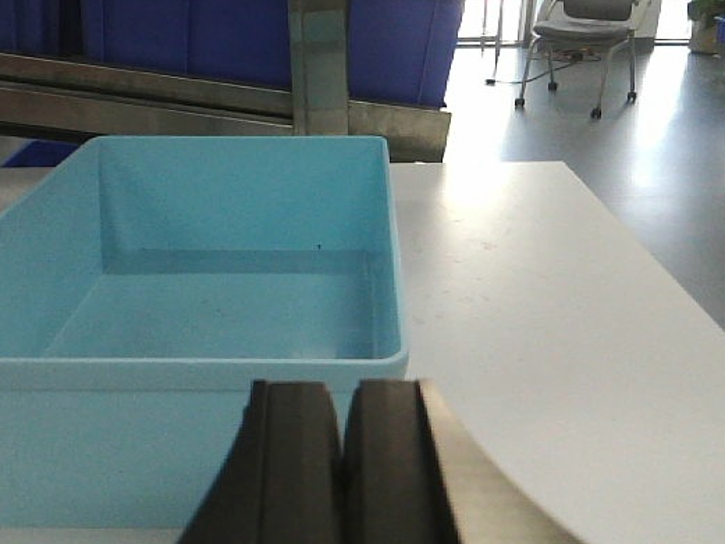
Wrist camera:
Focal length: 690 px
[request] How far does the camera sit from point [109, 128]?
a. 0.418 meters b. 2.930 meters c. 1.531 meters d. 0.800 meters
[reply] d
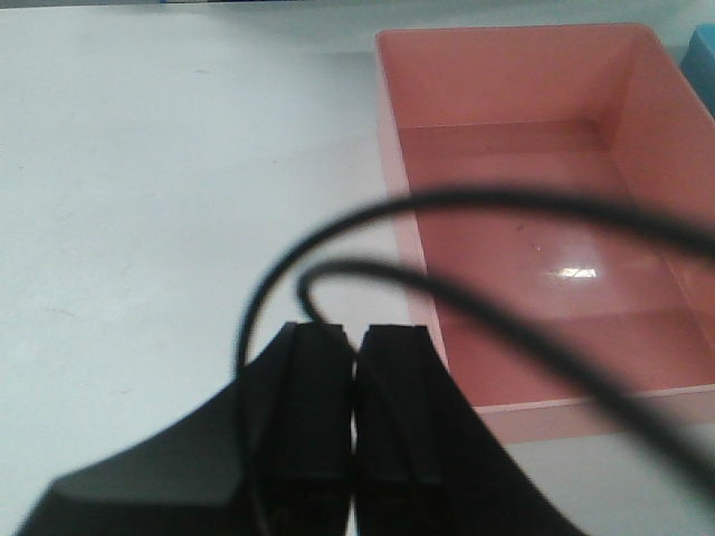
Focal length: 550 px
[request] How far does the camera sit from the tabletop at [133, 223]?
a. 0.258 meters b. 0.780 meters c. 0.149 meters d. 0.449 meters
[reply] d
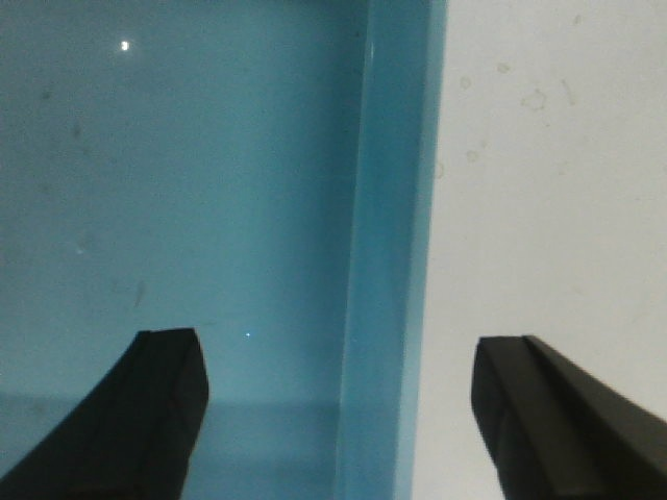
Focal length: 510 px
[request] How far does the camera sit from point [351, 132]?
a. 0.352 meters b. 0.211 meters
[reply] b
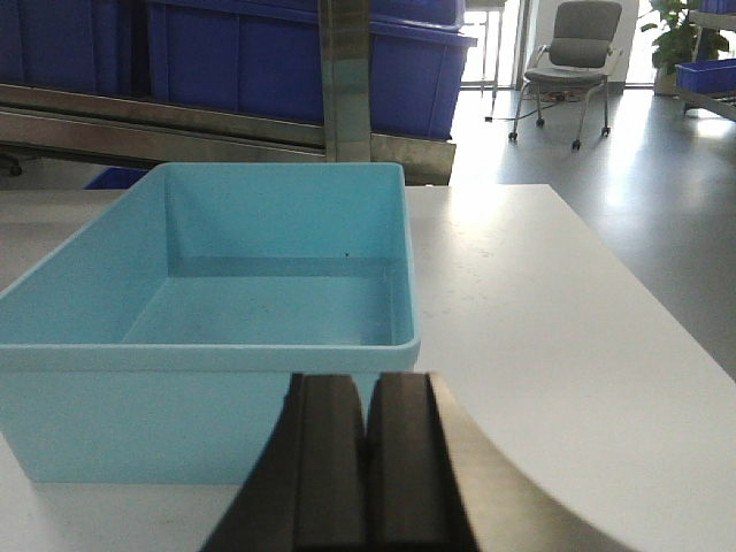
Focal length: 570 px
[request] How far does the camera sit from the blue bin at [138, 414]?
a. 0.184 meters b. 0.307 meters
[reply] b
